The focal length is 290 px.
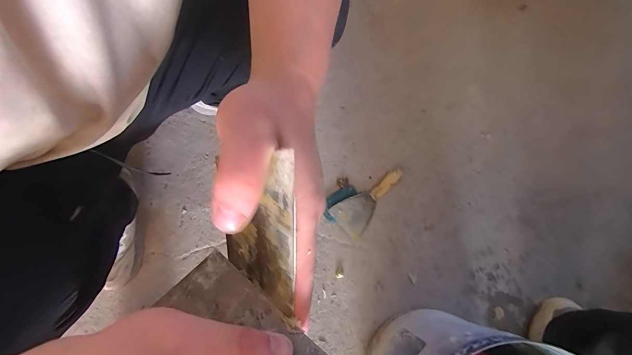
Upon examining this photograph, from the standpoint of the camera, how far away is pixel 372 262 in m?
0.662

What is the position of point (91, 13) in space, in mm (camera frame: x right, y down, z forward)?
(-148, -108, 191)

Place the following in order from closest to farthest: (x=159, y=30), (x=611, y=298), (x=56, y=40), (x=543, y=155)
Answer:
1. (x=56, y=40)
2. (x=159, y=30)
3. (x=611, y=298)
4. (x=543, y=155)

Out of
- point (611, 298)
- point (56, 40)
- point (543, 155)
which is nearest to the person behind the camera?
point (56, 40)

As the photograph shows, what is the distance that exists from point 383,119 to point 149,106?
0.542m

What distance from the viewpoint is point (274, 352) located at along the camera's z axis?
0.161 metres

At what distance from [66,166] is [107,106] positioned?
35.8cm

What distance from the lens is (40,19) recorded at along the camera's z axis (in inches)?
7.21

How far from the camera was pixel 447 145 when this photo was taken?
752mm

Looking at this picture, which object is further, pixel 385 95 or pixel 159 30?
pixel 385 95

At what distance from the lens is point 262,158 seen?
13.5 centimetres

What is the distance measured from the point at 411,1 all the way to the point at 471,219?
25.22 inches

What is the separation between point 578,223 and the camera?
674 mm

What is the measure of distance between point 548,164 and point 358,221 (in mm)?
502

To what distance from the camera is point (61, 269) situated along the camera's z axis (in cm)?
44.1

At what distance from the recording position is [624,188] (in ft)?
2.335

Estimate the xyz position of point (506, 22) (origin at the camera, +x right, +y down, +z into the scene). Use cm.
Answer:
(55.3, -45.0, 84.1)

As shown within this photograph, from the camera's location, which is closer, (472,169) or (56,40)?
(56,40)

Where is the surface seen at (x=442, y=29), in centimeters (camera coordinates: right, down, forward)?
(35.1, -41.0, 80.3)

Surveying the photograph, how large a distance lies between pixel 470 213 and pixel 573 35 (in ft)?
1.976

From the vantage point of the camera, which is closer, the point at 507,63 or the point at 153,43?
the point at 153,43

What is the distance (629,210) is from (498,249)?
31.4 centimetres

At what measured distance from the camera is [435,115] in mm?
778
